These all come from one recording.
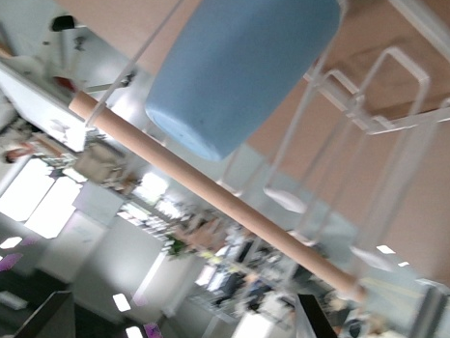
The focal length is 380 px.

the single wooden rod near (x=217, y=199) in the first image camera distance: 10 inches.
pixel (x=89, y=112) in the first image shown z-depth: 9 inches.
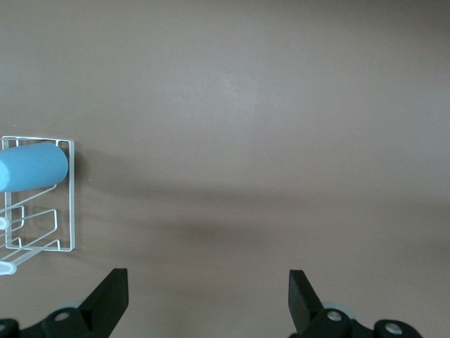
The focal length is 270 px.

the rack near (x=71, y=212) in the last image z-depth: 22 inches.
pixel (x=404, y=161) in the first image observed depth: 12 inches.
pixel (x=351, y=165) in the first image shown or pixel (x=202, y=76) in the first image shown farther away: Pixel (x=351, y=165) in the first image shown.
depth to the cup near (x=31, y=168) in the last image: 17 inches.
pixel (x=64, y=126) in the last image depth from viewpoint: 21 inches.
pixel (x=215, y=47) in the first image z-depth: 7 inches.
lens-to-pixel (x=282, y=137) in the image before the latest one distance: 22 inches.
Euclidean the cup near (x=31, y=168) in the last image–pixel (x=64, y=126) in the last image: 5 inches.
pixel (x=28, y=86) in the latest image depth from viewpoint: 21 inches.
